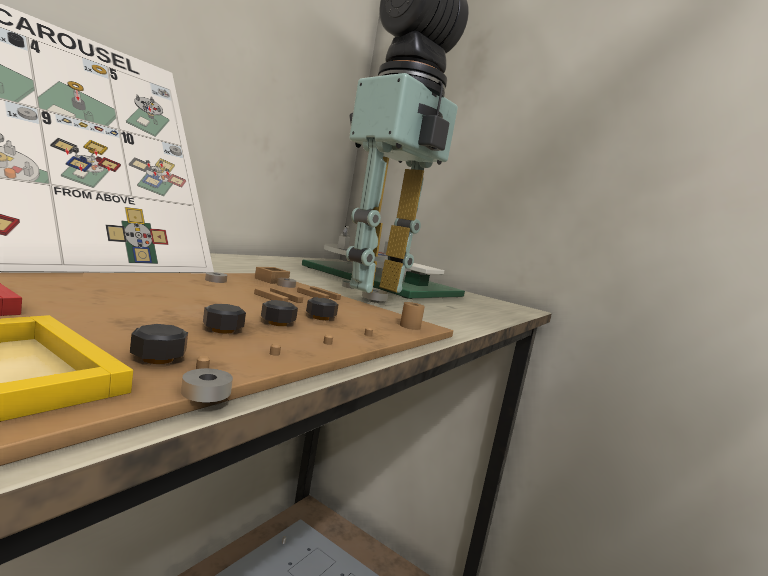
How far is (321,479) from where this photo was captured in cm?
116.7

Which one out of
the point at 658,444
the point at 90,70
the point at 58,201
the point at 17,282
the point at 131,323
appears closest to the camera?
the point at 131,323

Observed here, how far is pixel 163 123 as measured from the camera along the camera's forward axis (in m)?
0.58

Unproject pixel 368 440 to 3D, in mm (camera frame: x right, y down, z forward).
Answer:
(-39, 380, 1076)

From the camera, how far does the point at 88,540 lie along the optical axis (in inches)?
28.88

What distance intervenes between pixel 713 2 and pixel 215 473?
1252 millimetres

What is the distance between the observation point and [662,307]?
72.7 centimetres

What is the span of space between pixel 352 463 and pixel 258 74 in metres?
0.91

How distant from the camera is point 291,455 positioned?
1.13 meters

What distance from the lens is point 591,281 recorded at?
30.94 inches

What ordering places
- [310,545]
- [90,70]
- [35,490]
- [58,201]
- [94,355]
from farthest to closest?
[310,545]
[90,70]
[58,201]
[94,355]
[35,490]

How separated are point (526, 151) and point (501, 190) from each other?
8.6 centimetres

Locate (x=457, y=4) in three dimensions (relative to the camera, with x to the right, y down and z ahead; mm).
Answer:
(90, -346, 527)

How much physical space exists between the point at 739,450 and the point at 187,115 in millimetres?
1031

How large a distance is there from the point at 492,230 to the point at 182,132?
58.7 cm

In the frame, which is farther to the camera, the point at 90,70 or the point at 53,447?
the point at 90,70

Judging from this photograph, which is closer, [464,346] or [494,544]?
[464,346]

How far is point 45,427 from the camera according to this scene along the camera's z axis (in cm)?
16.8

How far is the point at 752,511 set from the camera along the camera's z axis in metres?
0.67

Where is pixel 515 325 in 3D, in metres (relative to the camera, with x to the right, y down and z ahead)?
(0.188, 0.054, 0.617)

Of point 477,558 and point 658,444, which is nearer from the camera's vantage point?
point 658,444

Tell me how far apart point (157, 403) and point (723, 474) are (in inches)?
33.26

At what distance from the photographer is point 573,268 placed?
2.632 feet
